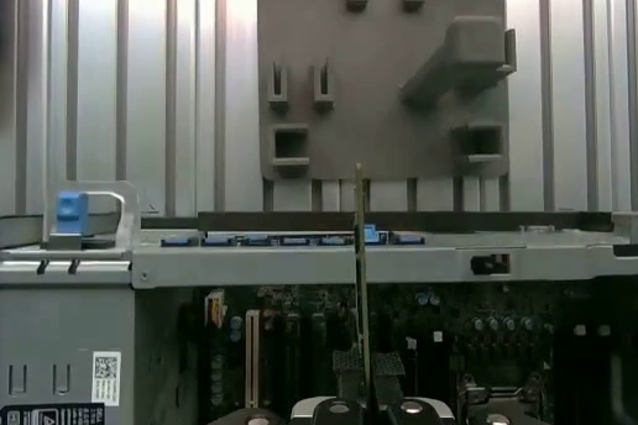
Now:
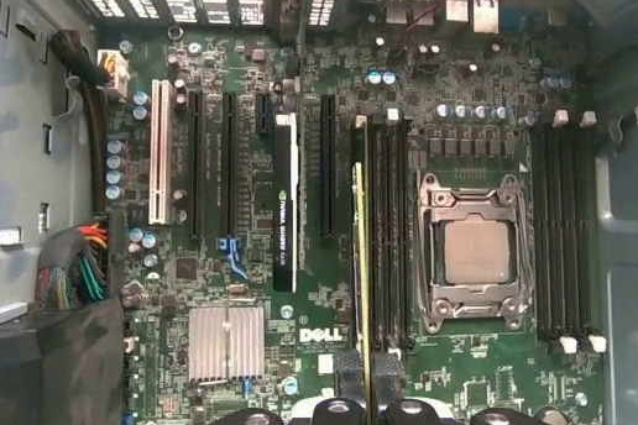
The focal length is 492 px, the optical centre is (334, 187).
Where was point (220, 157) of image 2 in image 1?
[298, 363]
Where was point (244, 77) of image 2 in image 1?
[316, 298]
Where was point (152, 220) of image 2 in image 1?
hidden
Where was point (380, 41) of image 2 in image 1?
hidden
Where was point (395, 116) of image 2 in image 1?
[439, 339]
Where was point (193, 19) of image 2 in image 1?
hidden
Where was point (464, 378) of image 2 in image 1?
out of view
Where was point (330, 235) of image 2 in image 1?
out of view
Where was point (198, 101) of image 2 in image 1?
[280, 321]
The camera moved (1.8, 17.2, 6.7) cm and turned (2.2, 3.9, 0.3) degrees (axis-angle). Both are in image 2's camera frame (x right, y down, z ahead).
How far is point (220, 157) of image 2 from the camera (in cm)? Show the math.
Same point in image 1: (298, 363)
Lens distortion: small
Without the rotation = (298, 363) rotated by (-2.2, -3.9, -0.3) degrees = (264, 386)
Parallax in y = 386 − 157 = 229 px
Pixels from centre = 386 − 187 = 199 px
Depth = (focal length × move down − pixels from centre × move ahead) / parallax = (492 × 17.2 − 199 × 6.7) / 229 = (8462.4 − 1333.3) / 229 = 7129.1 / 229 = 31.1 cm
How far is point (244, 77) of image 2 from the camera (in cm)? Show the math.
Same point in image 1: (316, 298)
Lens distortion: small
Without the rotation = (316, 298) rotated by (-2.2, -3.9, -0.3) degrees = (283, 319)
Parallax in y = 319 − 77 = 242 px
Pixels from centre = 319 − 187 = 132 px
Depth = (focal length × move down − pixels from centre × move ahead) / parallax = (492 × 17.2 − 132 × 6.7) / 242 = (8462.4 − 884.4) / 242 = 7578 / 242 = 31.3 cm
